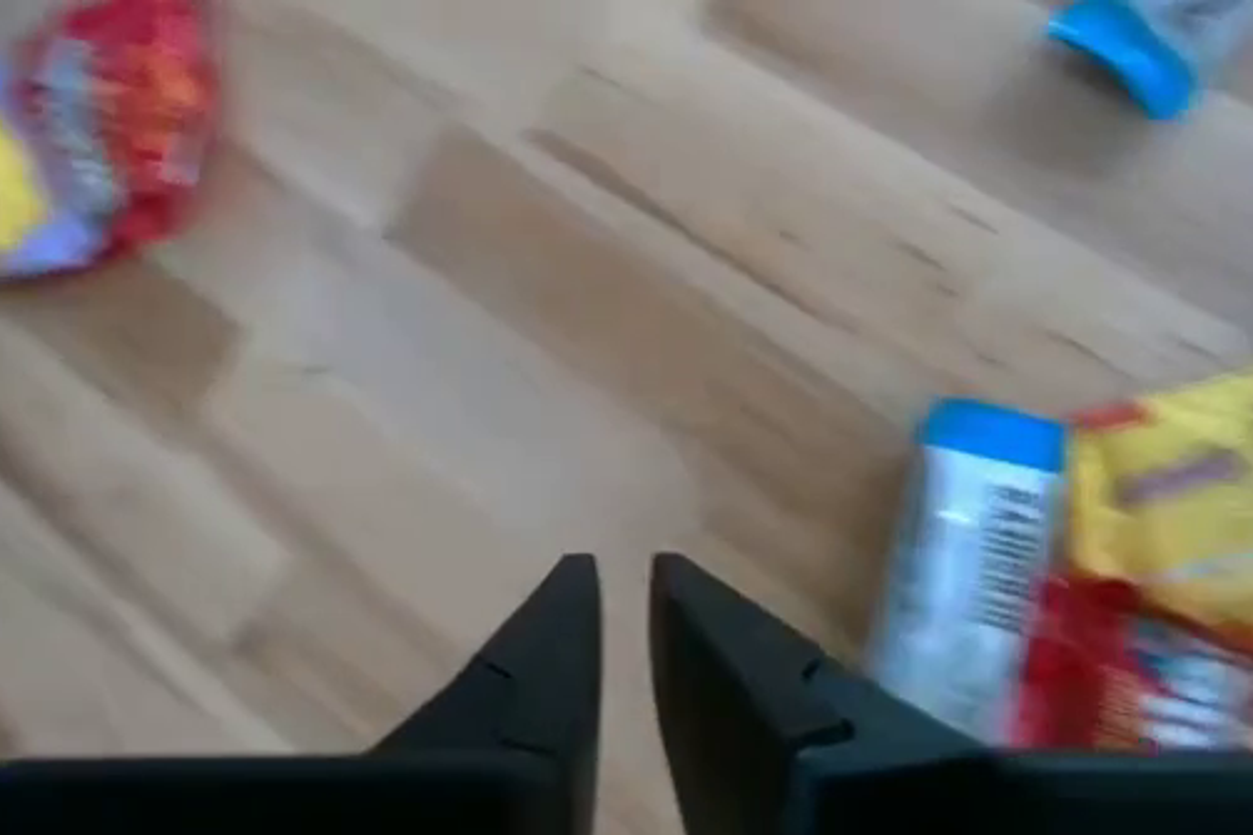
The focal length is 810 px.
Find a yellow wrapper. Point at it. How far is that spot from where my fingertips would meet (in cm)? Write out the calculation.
Where the fingertips would meet: at (634, 587), depth ≈ 10.9 cm
Yellow wrapper: at (1201, 462), depth ≈ 17.3 cm
Forward = object depth - fingertip depth = 17.3 - 10.9 = 6.4 cm
Right of the fingertips ≈ 12.9 cm
Down from the fingertips ≈ -1.6 cm
Distance = sqrt(forward^2 + right^2 + down^2) = sqrt(6.4^2 + 12.9^2 + (-1.6)^2) = 14.5 cm
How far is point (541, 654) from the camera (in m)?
0.075
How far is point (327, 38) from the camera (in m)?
0.235
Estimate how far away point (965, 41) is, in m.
0.194
